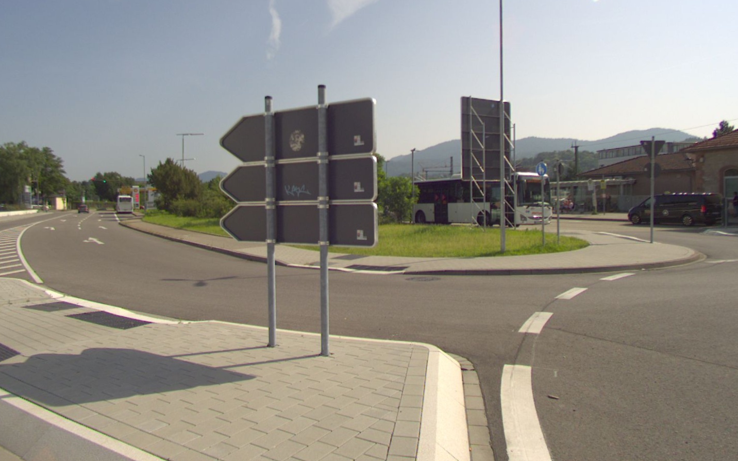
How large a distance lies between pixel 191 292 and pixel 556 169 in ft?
39.7

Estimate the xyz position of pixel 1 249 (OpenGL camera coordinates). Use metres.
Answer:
(-16.90, -0.87, -22.55)

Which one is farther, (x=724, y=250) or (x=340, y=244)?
(x=724, y=250)

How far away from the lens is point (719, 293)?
9937 millimetres

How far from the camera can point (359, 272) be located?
1418 cm

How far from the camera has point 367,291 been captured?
35.5ft

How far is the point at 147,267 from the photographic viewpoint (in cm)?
1619

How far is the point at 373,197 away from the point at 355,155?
42 cm

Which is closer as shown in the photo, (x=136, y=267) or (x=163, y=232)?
(x=136, y=267)

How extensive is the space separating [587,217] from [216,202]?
31.5 metres

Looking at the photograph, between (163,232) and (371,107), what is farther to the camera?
(163,232)

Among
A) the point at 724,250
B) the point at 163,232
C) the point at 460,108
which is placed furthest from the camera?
the point at 163,232

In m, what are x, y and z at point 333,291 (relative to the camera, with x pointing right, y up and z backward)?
(-0.76, -1.23, -10.84)

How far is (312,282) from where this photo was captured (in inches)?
487

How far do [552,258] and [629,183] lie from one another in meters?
36.6

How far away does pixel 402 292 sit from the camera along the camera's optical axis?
10.5 metres

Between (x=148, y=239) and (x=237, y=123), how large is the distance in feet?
90.4

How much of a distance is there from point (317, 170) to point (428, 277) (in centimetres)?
829

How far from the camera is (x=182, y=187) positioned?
55688mm

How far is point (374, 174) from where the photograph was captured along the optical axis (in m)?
4.67

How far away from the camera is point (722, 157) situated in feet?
118

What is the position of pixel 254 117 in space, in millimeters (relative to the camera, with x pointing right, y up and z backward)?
(-1196, 1150, -5263)

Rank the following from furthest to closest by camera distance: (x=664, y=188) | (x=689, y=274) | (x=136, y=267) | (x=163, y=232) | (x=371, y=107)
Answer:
1. (x=664, y=188)
2. (x=163, y=232)
3. (x=136, y=267)
4. (x=689, y=274)
5. (x=371, y=107)
